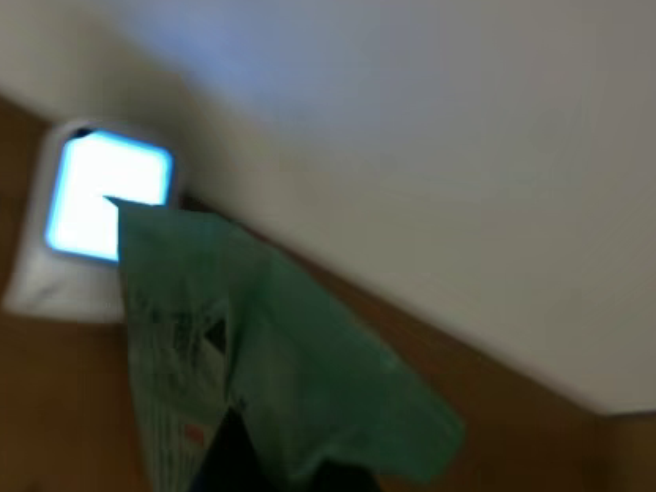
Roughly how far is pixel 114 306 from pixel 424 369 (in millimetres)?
345

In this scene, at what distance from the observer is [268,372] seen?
77 mm

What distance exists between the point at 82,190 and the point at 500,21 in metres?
0.27

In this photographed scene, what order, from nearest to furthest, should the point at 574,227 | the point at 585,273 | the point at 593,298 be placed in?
the point at 574,227
the point at 585,273
the point at 593,298

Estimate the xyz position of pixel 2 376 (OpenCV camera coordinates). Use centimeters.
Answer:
(-21.8, 8.7, 31.9)

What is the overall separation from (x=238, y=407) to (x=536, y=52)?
0.975ft

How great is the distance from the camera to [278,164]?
0.42 meters

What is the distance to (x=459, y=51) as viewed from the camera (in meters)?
0.31

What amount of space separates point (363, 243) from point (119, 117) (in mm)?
248

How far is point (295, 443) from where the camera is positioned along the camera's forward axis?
72 millimetres

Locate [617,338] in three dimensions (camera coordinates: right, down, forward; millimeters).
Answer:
(304, 98, 573)

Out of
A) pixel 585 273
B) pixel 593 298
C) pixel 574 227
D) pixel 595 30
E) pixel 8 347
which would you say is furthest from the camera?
pixel 593 298

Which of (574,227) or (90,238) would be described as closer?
(90,238)

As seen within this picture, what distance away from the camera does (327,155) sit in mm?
405

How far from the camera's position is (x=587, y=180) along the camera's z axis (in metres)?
0.39

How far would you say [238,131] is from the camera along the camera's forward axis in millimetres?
396

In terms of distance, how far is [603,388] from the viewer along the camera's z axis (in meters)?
0.68

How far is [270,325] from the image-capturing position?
8.2cm

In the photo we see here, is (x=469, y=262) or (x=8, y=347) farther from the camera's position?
(x=469, y=262)

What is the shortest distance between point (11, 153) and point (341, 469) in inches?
15.84

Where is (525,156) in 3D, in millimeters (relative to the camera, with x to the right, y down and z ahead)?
(138, -63, 378)

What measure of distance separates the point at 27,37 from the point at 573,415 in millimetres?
745

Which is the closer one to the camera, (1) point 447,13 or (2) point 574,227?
(1) point 447,13
